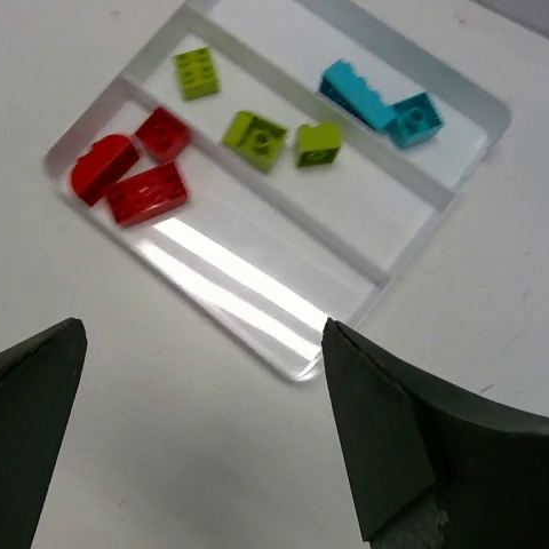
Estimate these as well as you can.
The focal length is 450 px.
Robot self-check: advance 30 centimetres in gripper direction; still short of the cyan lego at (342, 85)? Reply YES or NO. NO
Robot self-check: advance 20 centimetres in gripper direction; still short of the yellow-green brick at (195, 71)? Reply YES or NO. YES
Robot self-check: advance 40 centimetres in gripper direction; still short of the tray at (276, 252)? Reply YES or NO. NO
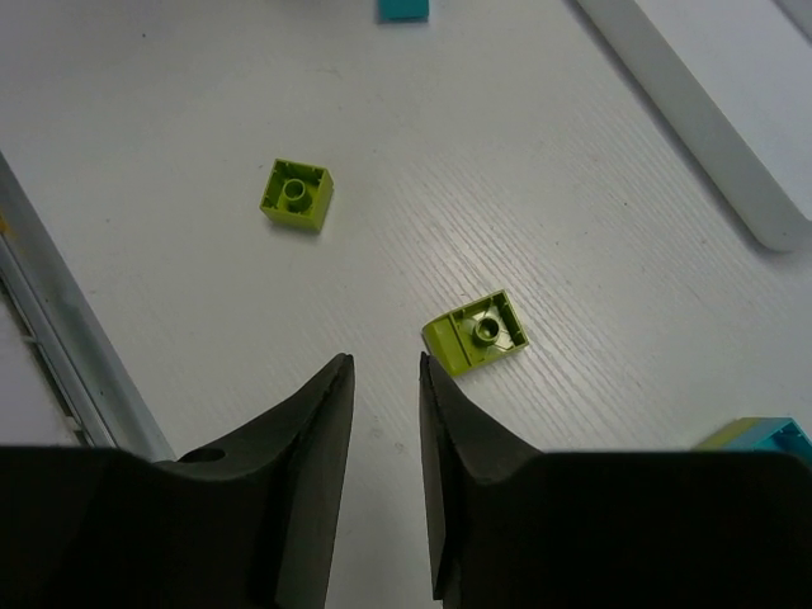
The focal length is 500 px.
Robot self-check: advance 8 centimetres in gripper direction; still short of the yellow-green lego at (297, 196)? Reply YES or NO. YES
